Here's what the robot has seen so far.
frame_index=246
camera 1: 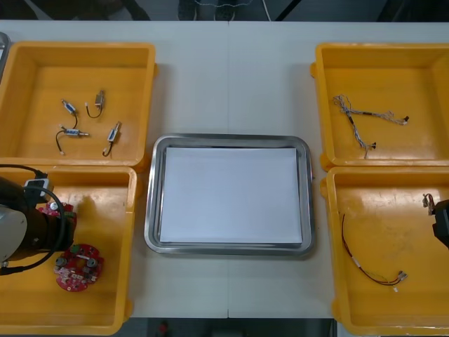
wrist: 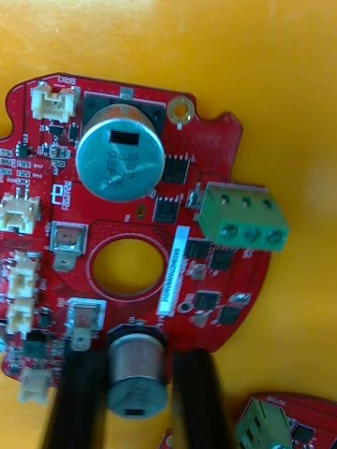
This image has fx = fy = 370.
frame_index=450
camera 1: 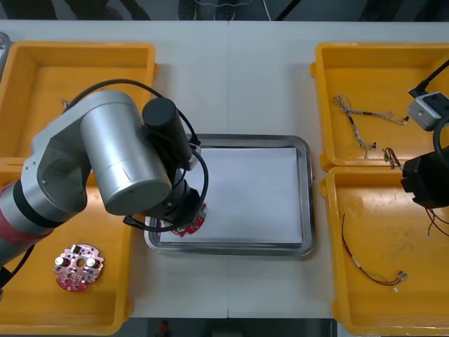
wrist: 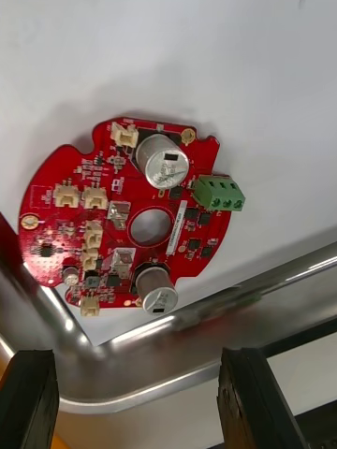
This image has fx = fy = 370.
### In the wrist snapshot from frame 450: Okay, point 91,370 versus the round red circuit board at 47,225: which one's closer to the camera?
round red circuit board at 47,225

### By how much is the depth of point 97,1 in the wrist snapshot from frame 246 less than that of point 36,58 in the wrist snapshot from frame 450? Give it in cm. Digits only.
5.1

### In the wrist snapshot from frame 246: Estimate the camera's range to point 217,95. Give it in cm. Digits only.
8.2

